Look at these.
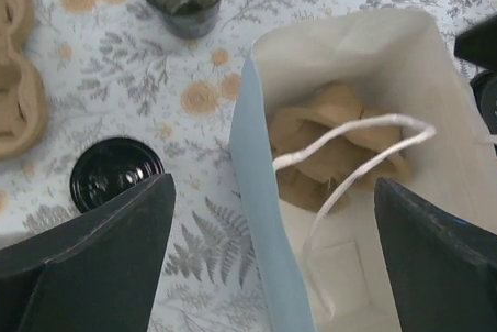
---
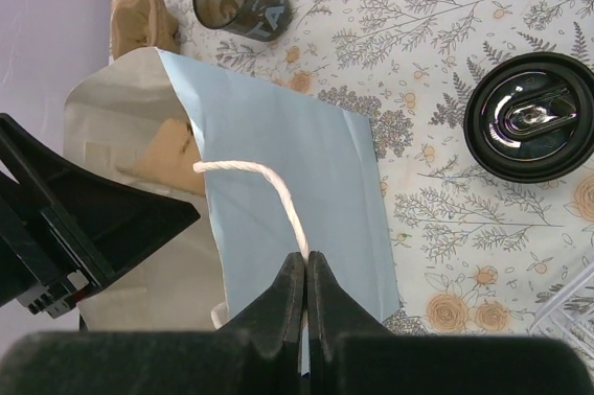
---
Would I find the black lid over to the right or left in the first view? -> left
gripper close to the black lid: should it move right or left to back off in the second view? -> left
